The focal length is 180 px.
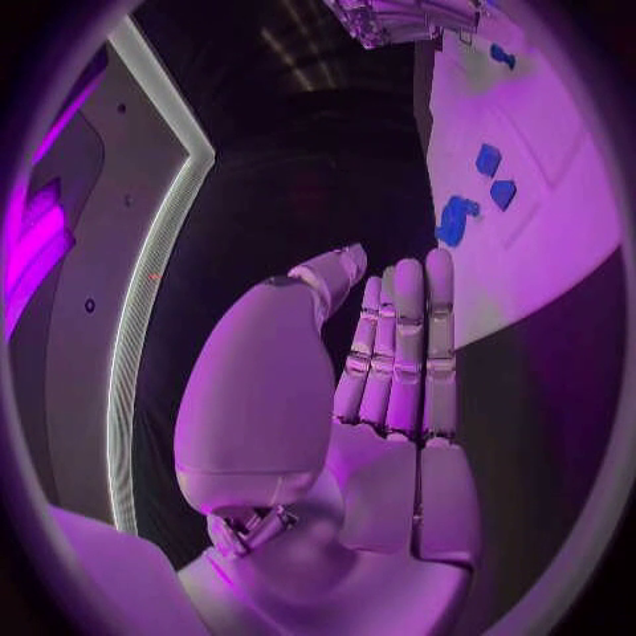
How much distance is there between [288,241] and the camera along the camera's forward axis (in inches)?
38.30

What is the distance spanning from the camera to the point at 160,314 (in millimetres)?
1158

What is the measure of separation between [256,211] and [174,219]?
1.021 metres

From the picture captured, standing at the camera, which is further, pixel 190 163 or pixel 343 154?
pixel 190 163

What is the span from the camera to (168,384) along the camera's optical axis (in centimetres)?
99.4

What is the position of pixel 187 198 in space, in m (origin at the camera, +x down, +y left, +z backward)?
(-0.973, 1.353, -1.384)

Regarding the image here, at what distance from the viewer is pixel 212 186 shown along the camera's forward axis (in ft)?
4.516

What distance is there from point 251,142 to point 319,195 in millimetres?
1107

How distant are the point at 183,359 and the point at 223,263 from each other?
0.600 m

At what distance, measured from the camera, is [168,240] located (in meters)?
1.284

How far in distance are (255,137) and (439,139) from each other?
1.862 m

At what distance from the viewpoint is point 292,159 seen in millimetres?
1139

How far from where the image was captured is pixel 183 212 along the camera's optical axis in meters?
1.368

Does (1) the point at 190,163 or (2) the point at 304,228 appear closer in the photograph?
(2) the point at 304,228

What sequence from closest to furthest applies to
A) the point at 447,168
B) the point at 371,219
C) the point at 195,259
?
the point at 447,168
the point at 371,219
the point at 195,259

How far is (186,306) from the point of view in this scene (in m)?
1.081

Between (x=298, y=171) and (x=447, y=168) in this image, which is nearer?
(x=447, y=168)

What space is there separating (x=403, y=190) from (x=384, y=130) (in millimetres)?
537

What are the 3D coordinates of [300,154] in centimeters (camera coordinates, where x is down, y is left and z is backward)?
(-97.5, 14.6, -113.0)

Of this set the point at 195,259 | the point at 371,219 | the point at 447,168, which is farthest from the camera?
the point at 195,259

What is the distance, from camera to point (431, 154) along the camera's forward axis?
28.1 centimetres

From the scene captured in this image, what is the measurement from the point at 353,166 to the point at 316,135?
0.465m

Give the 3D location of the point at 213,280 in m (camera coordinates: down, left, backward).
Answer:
(-0.193, 0.698, -1.054)
